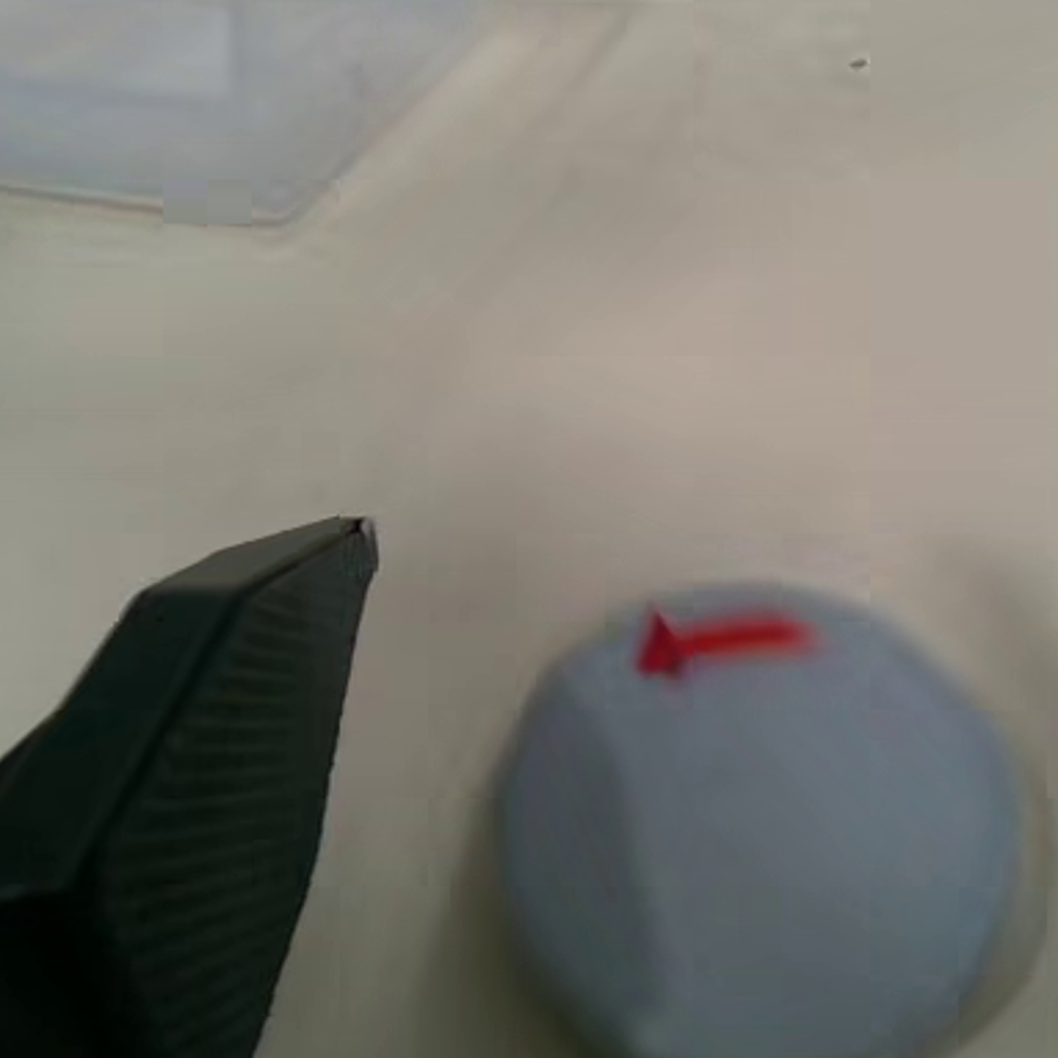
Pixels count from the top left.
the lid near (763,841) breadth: 5 cm
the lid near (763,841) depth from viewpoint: 10 cm
